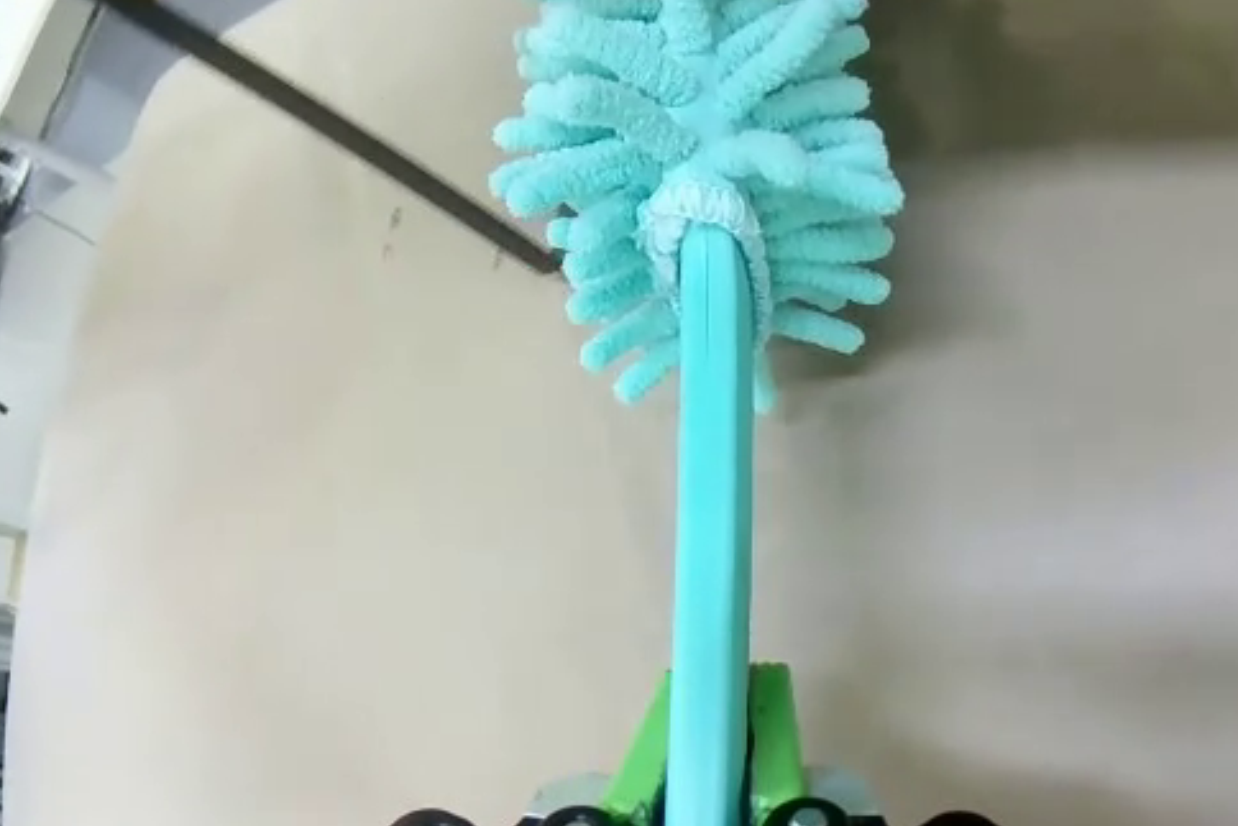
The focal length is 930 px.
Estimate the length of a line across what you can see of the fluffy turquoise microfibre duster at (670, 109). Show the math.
Real size ≈ 5.8 cm
Opposite edges: (525, 109), (863, 109)
Apparent size = 863 - 525 = 338 px
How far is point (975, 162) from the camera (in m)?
0.216
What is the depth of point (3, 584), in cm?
219.0
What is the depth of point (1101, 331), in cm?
19.1
